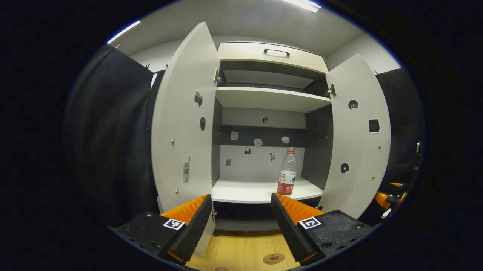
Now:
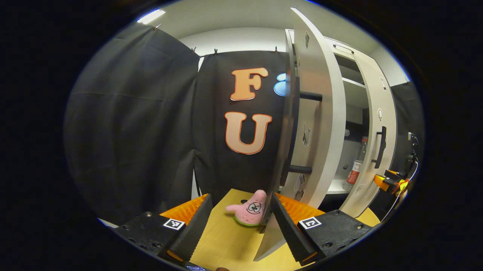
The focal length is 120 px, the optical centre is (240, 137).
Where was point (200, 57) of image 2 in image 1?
[154, 73]
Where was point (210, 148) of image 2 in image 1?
hidden
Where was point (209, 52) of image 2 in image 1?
[161, 68]
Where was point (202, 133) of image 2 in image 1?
hidden
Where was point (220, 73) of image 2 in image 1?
hidden
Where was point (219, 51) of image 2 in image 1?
hidden
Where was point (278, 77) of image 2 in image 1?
hidden
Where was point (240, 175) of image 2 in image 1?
hidden
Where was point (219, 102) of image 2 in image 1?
hidden
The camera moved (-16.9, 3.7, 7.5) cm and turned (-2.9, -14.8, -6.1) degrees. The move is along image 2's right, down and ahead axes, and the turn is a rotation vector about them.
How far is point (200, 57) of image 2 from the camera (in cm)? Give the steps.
Match in image 1: (154, 73)
Lens distortion: too large to triangulate
Estimated depth ≈ 88.9 cm
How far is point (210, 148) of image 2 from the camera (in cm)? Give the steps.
Match in image 1: hidden, so can't triangulate
Estimated depth ≈ 79.3 cm
